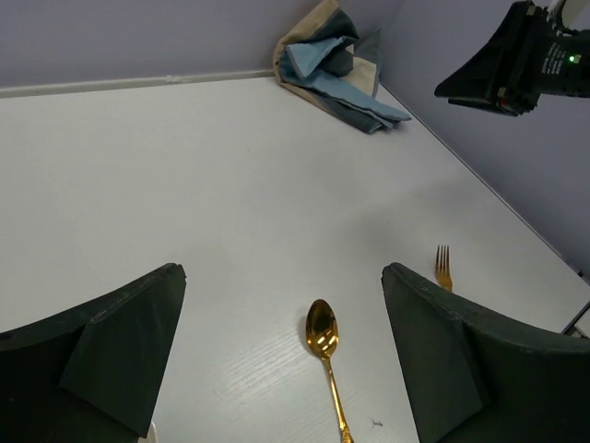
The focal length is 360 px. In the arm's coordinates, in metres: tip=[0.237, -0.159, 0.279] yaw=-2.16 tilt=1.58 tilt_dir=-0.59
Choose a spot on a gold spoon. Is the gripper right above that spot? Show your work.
Gold spoon: at (320, 325)
Spot straight below the gripper: (213, 414)
Gap right in the image: about 0.111 m
Gap up in the image: about 0.100 m
Image right, in the arm's axes = (cos(yaw), sin(yaw)) = (cos(-2.16), sin(-2.16)) = (-0.556, -0.831)
Image up, in the arm's axes = (-sin(yaw), cos(yaw)) = (0.831, -0.556)
Move = gap right * image right + gap up * image up = 0.111 * (-0.556, -0.831) + 0.100 * (0.831, -0.556) = (0.021, -0.148) m
Goal = tip + move = (0.237, -0.159) + (0.021, -0.148) = (0.258, -0.307) m
Length of the move = sqrt(0.021^2 + (-0.148)^2) = 0.149 m
Lined up (within 0.02 m)? 0.149 >= 0.02, so no
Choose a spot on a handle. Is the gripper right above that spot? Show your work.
Handle: at (341, 420)
Spot straight below the gripper: (213, 414)
Gap right in the image: about 0.137 m
Gap up in the image: about 0.002 m
Image right, in the arm's axes = (cos(yaw), sin(yaw)) = (cos(-2.16), sin(-2.16)) = (-0.556, -0.831)
Image up, in the arm's axes = (-sin(yaw), cos(yaw)) = (0.831, -0.556)
Move = gap right * image right + gap up * image up = 0.137 * (-0.556, -0.831) + 0.002 * (0.831, -0.556) = (-0.075, -0.115) m
Goal = tip + move = (0.237, -0.159) + (-0.075, -0.115) = (0.162, -0.274) m
Length of the move = sqrt((-0.075)^2 + (-0.115)^2) = 0.137 m
Lined up (within 0.02 m)? 0.137 >= 0.02, so no
